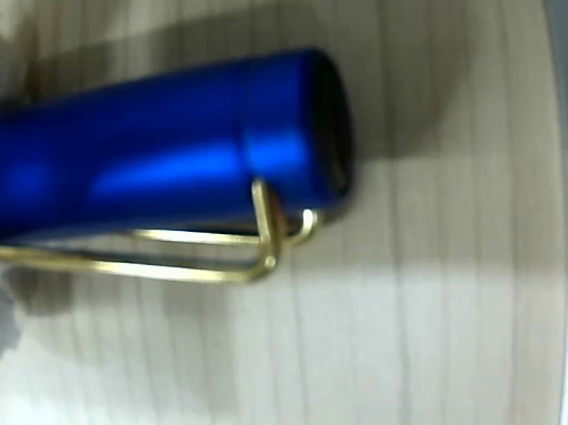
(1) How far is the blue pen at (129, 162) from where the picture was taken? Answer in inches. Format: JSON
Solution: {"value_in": 2.0}
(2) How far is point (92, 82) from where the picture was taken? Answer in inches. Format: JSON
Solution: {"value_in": 2.5}
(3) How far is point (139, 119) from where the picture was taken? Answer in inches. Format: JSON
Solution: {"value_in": 2.0}
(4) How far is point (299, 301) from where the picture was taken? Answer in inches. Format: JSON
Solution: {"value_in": 2.4}
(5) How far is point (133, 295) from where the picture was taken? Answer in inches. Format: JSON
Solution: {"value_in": 2.6}
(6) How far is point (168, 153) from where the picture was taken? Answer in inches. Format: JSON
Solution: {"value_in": 2.0}
